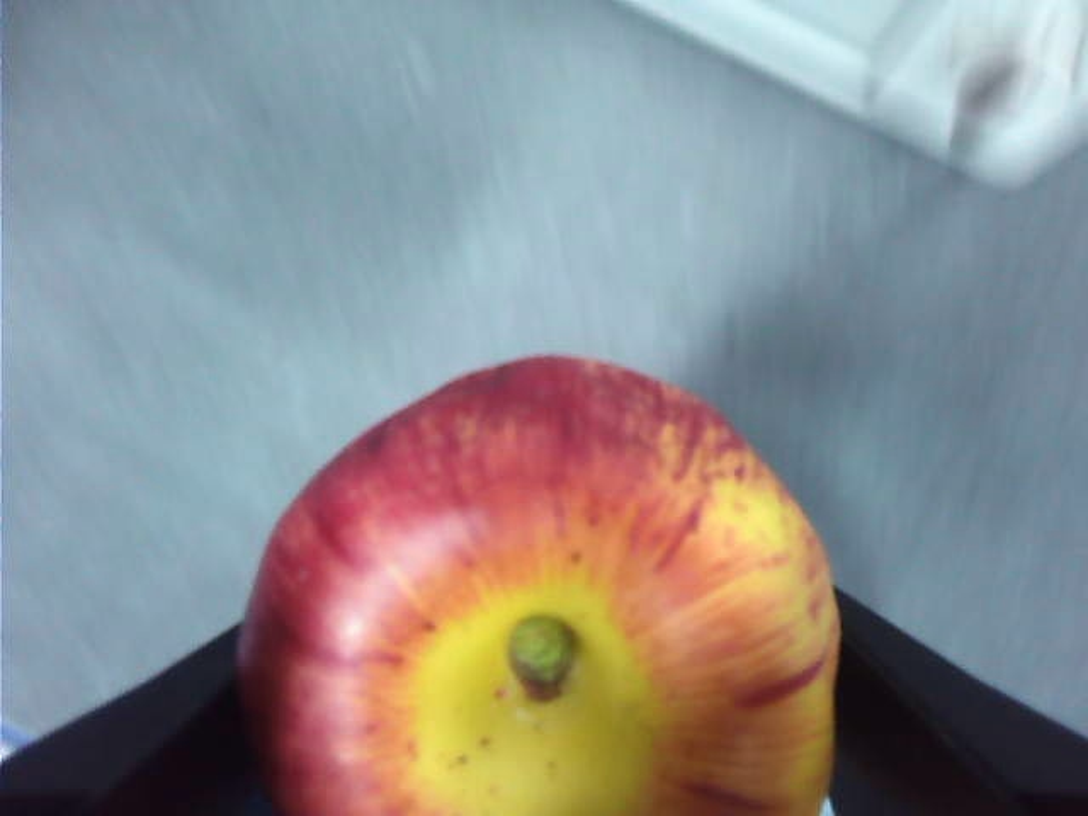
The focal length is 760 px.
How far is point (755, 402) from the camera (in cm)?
28.8
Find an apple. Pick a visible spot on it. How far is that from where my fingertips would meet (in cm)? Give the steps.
Where the fingertips would meet: pixel (563, 589), depth ≈ 12.3 cm
Apple: pixel (544, 594), depth ≈ 7.3 cm
Ahead = object depth - fingertip depth = 7.3 - 12.3 = -5.0 cm
Right of the fingertips ≈ -0.2 cm
Down from the fingertips ≈ -1.2 cm
Straight-line distance = √(ahead² + right² + down²) = √((-5.0)² + (-0.2)² + (-1.2)²) = 5.1 cm
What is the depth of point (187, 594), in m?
0.277
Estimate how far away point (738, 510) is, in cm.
7.5
